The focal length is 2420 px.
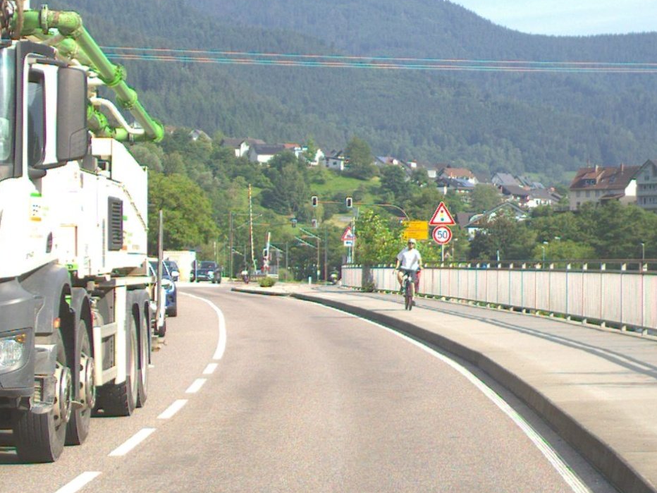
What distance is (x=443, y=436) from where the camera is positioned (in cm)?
2039

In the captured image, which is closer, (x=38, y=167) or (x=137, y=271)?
(x=38, y=167)

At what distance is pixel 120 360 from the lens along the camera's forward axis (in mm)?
21143

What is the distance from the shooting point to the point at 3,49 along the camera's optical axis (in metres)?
20.6

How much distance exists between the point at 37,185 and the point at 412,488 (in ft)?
12.5

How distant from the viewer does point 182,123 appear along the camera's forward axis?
28234 mm

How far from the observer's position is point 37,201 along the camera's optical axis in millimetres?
17748

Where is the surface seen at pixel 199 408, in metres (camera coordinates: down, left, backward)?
(1.65, 1.32, -24.84)

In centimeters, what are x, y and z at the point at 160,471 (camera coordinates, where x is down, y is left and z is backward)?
(162, 122, -1752)

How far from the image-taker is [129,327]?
71.5 feet

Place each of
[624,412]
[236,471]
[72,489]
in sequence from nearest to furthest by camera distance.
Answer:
[72,489] < [236,471] < [624,412]

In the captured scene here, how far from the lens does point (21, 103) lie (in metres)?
18.8

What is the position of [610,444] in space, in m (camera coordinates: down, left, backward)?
(1.46, -2.09, -17.84)

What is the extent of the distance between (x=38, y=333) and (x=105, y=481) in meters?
1.45

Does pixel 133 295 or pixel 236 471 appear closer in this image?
pixel 236 471

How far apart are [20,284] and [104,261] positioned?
2.31 metres

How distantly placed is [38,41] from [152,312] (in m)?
3.77

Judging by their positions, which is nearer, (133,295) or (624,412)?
(624,412)

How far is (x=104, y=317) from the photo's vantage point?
19.7m

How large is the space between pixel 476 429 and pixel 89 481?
5.29 meters

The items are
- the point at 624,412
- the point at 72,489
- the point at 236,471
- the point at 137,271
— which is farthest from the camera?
the point at 137,271

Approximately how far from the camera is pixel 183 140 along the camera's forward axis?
28194 millimetres

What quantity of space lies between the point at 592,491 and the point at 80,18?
7109 mm
